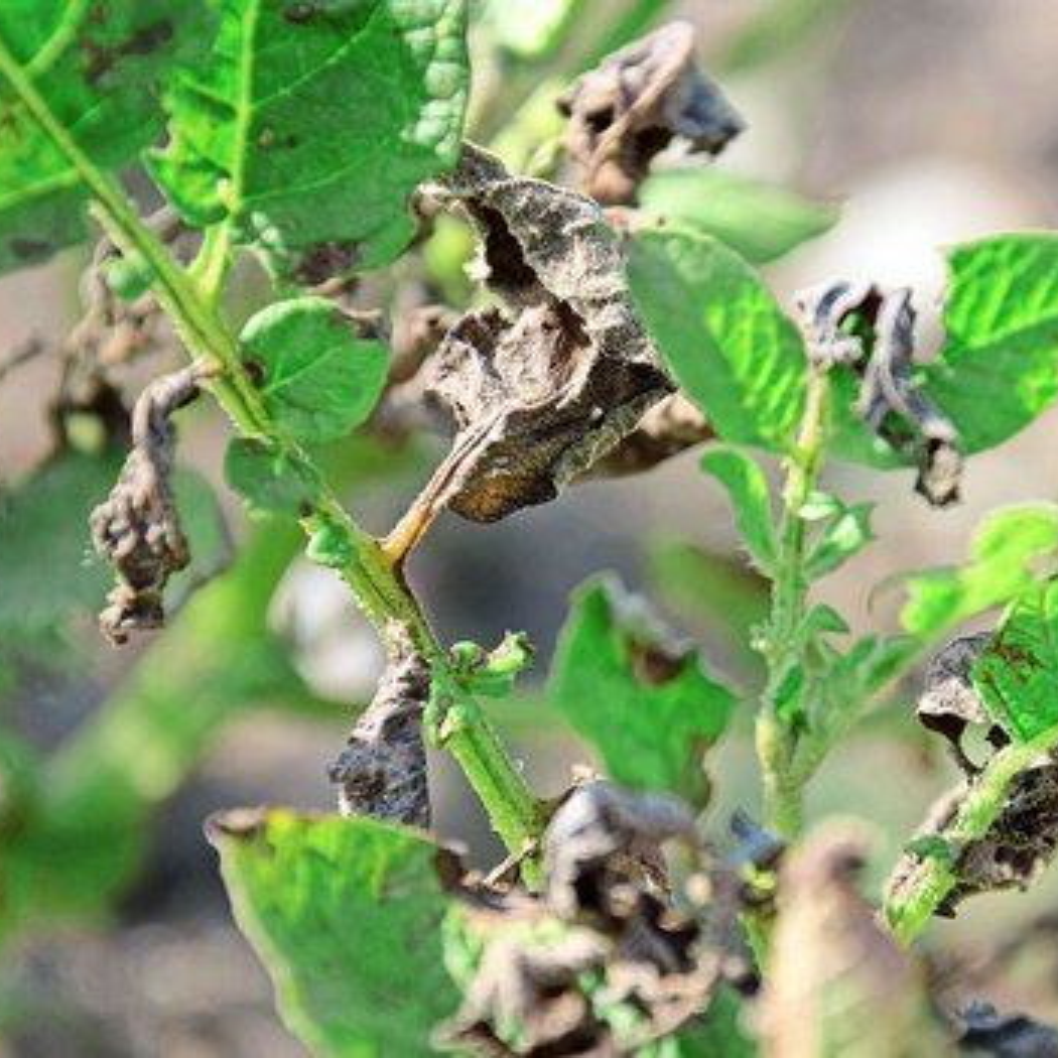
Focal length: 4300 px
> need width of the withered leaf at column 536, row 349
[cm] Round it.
Around 2 cm across.
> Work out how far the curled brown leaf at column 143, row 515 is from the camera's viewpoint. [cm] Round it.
I'd estimate 42 cm.
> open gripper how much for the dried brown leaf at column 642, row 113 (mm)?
I'd put it at 15 mm.
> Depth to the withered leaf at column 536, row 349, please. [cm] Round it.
It's 44 cm away.
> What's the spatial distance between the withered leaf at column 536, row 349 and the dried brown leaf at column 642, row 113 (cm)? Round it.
Roughly 5 cm in a straight line.
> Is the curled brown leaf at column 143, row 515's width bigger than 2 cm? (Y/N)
N
